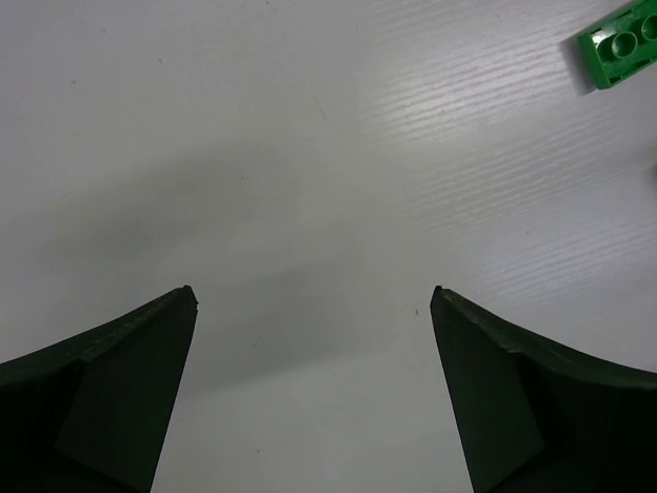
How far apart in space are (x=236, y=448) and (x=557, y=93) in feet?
0.982

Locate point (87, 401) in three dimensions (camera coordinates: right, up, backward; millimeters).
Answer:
(-50, -32, -86)

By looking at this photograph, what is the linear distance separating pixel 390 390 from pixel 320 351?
0.054 meters

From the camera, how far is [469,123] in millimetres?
230

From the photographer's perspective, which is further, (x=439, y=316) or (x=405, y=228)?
(x=405, y=228)

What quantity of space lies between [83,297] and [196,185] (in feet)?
0.339

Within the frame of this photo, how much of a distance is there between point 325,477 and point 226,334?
127 millimetres

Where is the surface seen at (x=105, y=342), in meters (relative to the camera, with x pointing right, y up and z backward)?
(-0.052, -0.022, -0.095)

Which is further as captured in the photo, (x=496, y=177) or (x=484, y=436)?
(x=496, y=177)

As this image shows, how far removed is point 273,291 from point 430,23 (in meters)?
0.175

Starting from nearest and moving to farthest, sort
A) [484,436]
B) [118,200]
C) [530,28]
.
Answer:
1. [484,436]
2. [530,28]
3. [118,200]

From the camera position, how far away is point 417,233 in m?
0.245

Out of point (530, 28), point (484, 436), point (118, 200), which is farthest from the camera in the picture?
point (118, 200)

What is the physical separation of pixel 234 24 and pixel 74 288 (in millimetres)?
184

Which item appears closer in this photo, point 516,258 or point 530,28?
point 530,28

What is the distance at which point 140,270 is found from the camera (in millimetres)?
252

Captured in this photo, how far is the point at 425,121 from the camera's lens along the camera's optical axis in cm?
23.0

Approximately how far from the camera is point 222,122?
0.759 feet

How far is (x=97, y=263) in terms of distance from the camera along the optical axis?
0.251 metres

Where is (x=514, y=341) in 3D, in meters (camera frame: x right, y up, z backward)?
(0.042, -0.021, -0.092)

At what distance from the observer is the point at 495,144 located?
0.233 metres

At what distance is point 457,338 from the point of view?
0.122 metres

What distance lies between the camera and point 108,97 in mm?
229
